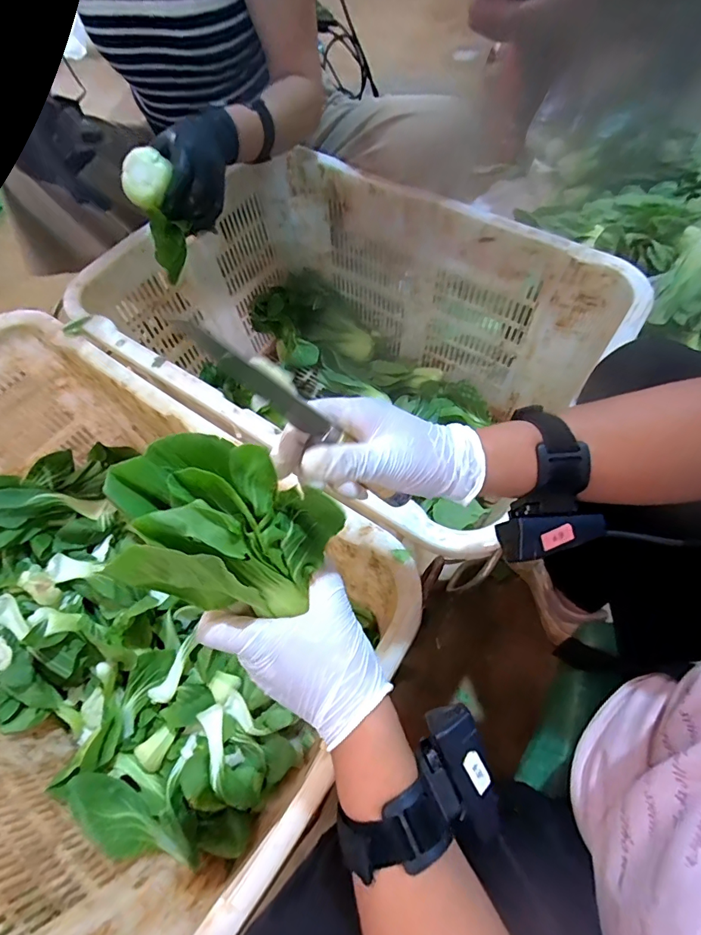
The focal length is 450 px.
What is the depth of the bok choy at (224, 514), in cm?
28.7
